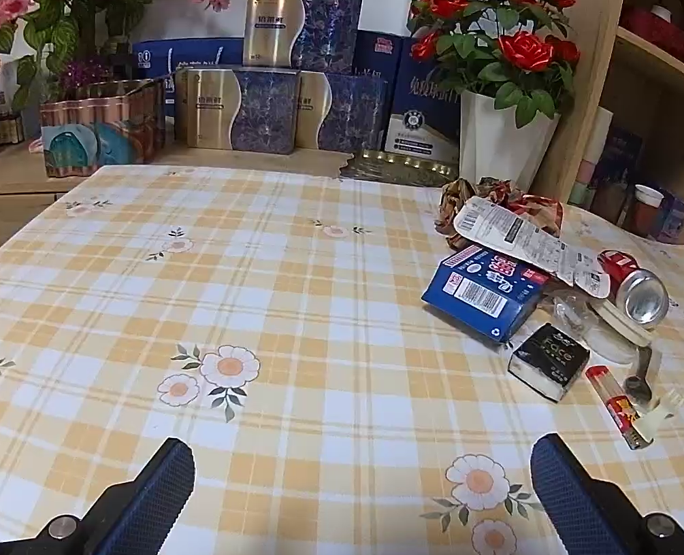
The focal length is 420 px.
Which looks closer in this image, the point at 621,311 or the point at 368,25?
the point at 621,311

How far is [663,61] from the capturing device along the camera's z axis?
0.477m

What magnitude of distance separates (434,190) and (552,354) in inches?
15.07

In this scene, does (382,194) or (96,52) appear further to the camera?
(96,52)

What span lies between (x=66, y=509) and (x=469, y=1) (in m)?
0.720

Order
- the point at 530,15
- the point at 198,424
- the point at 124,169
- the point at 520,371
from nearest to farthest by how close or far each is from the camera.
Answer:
the point at 198,424 → the point at 520,371 → the point at 530,15 → the point at 124,169

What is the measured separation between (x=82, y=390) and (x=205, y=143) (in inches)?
25.98

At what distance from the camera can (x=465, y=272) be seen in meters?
0.332

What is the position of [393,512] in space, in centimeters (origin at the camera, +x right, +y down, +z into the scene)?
(2.6, 12.1, 19.2)

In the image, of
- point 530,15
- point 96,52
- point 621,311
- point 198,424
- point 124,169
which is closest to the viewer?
point 198,424

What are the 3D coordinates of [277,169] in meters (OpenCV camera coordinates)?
(-0.113, -0.190, 0.709)

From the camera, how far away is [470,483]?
0.210 meters

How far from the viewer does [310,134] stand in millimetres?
819

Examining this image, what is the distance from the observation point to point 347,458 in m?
0.218

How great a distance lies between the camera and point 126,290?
1.054 feet

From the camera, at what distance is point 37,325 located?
0.269 m

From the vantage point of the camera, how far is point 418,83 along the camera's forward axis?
0.798m

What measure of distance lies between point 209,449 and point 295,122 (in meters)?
0.696

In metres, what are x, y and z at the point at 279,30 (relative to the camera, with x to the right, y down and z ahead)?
(-0.121, -0.470, 0.689)

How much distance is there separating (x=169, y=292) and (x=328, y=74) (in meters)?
0.593

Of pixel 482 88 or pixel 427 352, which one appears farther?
pixel 482 88

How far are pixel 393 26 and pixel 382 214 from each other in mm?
590

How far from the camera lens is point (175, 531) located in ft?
0.541
